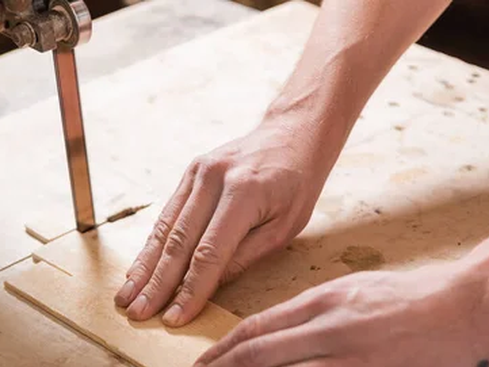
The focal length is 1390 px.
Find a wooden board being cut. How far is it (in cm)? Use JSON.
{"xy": [94, 305], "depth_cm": 84.8}
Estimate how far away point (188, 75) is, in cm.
109.3
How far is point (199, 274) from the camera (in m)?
0.832
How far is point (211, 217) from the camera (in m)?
0.855
